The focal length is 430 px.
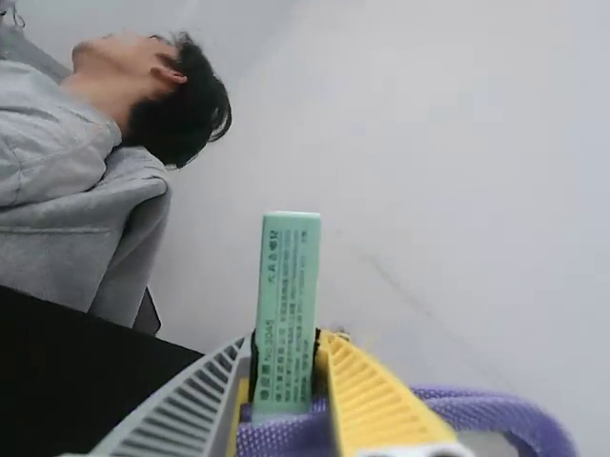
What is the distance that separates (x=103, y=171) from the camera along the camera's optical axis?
20.86 inches

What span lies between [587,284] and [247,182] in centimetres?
66.5

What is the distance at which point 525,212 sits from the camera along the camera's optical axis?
0.651m

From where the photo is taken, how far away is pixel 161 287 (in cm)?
106.1

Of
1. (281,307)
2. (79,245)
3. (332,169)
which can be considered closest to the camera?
(281,307)

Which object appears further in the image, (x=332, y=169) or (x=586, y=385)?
(x=332, y=169)

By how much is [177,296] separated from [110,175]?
0.549 m

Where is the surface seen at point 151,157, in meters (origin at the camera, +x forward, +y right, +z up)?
(0.551, -0.182, 0.084)

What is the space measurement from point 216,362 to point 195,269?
0.935 m

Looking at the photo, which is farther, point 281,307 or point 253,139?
point 253,139

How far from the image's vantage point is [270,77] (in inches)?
39.54

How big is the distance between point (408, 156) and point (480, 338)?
1.067 feet

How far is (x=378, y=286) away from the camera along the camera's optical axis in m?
0.759

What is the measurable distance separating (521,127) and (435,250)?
0.763ft

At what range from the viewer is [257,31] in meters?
1.057

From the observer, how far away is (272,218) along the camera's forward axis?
0.119 metres

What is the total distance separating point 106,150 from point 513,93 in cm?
61.1

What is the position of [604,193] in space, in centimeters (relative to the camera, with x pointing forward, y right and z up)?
(60.2, 43.0, 4.2)

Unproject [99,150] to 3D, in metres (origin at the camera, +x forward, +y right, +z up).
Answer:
(0.529, -0.237, 0.089)

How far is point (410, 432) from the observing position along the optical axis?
7.9 cm

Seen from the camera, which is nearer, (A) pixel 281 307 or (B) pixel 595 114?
(A) pixel 281 307

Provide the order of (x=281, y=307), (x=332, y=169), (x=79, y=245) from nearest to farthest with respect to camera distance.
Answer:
(x=281, y=307), (x=79, y=245), (x=332, y=169)

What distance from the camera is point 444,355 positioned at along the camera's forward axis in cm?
67.1
